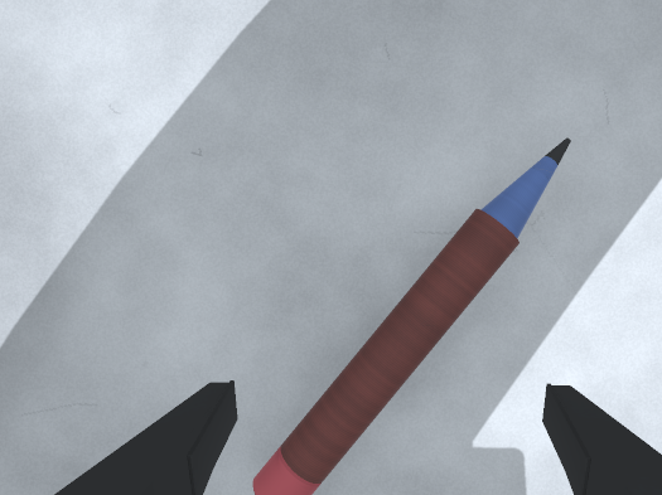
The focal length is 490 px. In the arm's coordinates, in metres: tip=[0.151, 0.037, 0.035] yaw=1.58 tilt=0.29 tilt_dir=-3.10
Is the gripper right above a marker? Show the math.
Marker: pixel (401, 343)
Spot straight below the gripper: (392, 364)
Offset right in the picture ~ 0.003 m
Offset up in the picture ~ 0.006 m
Picture right, in the arm's axes = (cos(yaw), sin(yaw)) = (cos(1.58), sin(1.58)) = (-0.009, 1.000)
Picture up, in the arm's axes = (-sin(yaw), cos(yaw)) = (-1.000, -0.009)
Move = offset right * picture right + offset up * picture up = 0.003 * (-0.009, 1.000) + 0.006 * (-1.000, -0.009) = (-0.006, 0.003) m
New position = tip + move = (0.151, 0.037) + (-0.006, 0.003) = (0.145, 0.040) m
Distance to move = sqrt((-0.006)**2 + 0.003**2) = 0.007 m
Lined up (within 0.02 m)? 0.007 < 0.02, so yes
